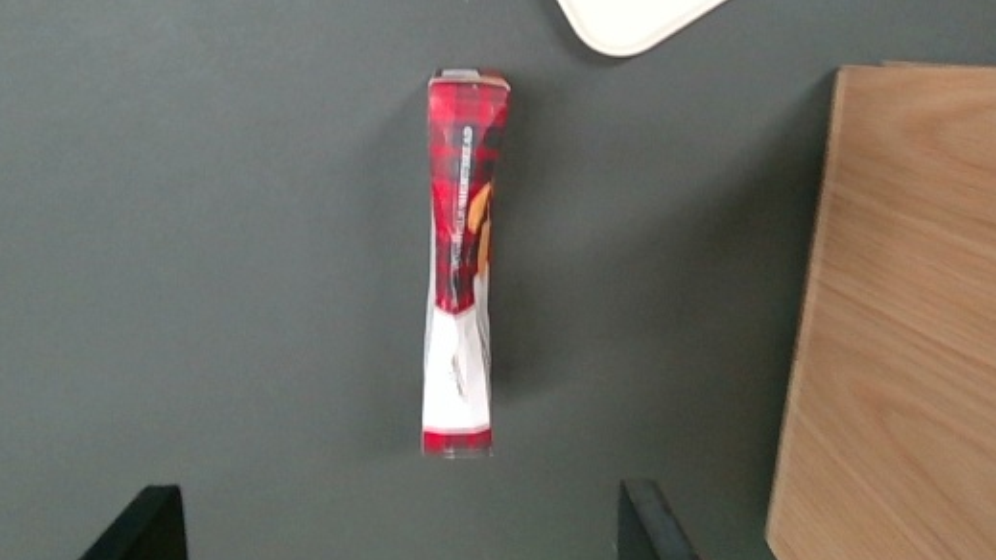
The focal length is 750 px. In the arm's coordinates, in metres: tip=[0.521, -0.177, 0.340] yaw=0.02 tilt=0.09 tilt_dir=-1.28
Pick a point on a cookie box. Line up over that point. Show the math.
Cookie box: pixel (463, 261)
Going straight down, the gripper lands at: (416, 204)
Offset right in the image ≈ 0.025 m
Offset up in the image ≈ -0.009 m
Image right, in the arm's axes = (cos(yaw), sin(yaw)) = (cos(0.02), sin(0.02)) = (1.000, 0.020)
Image up, in the arm's axes = (-sin(yaw), cos(yaw)) = (-0.020, 1.000)
Move = offset right * image right + offset up * image up = 0.025 * (1.000, 0.020) + (-0.009) * (-0.020, 1.000) = (0.025, -0.008) m
Goal = tip + move = (0.521, -0.177) + (0.025, -0.008) = (0.546, -0.185) m
Length of the move = sqrt(0.025^2 + (-0.008)^2) = 0.026 m
Lined up before moving (within 0.02 m)? 0.026 >= 0.02, so no
